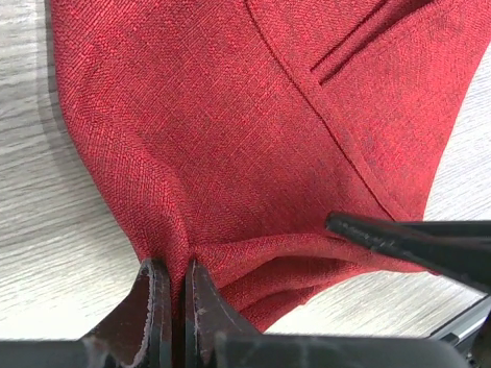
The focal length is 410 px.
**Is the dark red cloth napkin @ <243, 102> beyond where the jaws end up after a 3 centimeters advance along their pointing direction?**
Yep.

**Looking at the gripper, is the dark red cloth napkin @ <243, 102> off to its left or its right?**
right

